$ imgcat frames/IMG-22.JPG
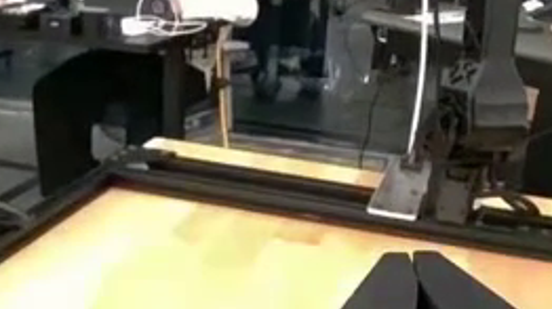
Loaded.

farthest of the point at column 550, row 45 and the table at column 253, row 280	the point at column 550, row 45
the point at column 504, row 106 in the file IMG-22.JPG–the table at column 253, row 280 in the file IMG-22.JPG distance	27.9 centimetres
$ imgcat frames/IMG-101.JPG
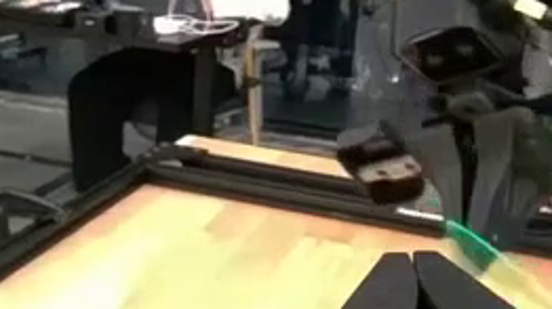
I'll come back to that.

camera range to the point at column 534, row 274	61.4 centimetres
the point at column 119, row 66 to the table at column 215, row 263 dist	206.7 centimetres
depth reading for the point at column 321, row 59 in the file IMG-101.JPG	350.3 centimetres
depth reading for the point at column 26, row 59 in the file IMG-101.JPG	375.7 centimetres
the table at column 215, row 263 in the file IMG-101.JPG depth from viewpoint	60.2 centimetres
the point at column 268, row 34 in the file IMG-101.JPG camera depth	273.8 centimetres
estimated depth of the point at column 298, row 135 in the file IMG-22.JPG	354.1 centimetres
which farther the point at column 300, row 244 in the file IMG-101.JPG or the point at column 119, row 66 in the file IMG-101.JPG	the point at column 119, row 66 in the file IMG-101.JPG
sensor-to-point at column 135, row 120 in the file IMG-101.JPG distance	261.9 centimetres
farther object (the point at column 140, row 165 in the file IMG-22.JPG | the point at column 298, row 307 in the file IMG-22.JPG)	the point at column 140, row 165 in the file IMG-22.JPG
